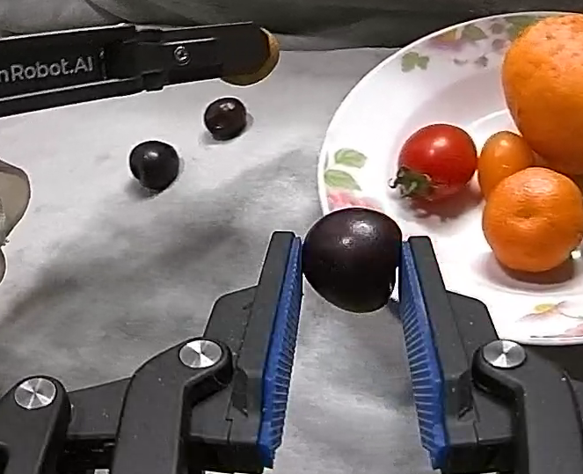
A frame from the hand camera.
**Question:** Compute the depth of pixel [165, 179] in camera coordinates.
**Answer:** approximately 28.5 centimeters

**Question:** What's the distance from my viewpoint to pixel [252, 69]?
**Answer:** approximately 18.9 centimeters

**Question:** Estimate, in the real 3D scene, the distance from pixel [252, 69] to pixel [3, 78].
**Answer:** approximately 9.7 centimeters

